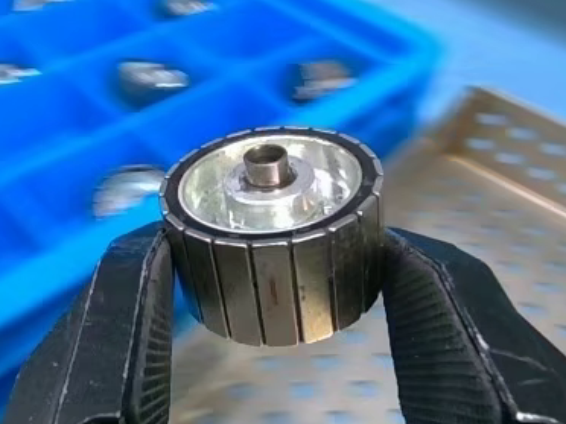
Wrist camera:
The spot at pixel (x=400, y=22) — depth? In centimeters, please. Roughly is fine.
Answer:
26cm
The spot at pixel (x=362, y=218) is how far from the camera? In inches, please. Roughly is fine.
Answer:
3in
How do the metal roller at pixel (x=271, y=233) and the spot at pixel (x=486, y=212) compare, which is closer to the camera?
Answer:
the metal roller at pixel (x=271, y=233)
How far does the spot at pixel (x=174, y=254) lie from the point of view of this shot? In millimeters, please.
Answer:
93mm
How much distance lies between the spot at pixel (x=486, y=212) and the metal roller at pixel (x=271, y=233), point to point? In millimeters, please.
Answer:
205mm
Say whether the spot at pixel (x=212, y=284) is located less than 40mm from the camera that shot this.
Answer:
no
